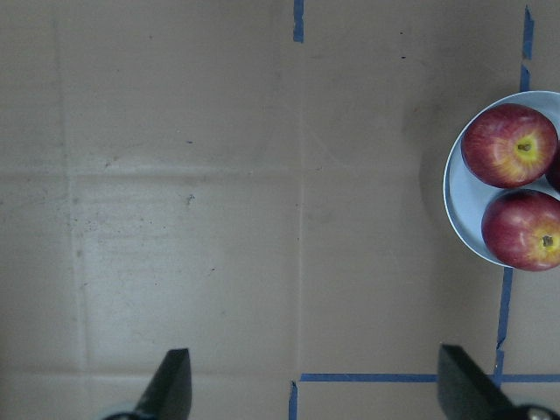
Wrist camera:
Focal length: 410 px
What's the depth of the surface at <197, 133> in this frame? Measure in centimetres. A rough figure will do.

around 43 cm

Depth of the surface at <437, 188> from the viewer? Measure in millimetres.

around 438 mm

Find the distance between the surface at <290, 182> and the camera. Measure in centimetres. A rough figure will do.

around 44 cm

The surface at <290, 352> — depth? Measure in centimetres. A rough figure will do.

around 47 cm

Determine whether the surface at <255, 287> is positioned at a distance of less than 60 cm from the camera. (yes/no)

yes

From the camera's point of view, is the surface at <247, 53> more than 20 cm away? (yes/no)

yes

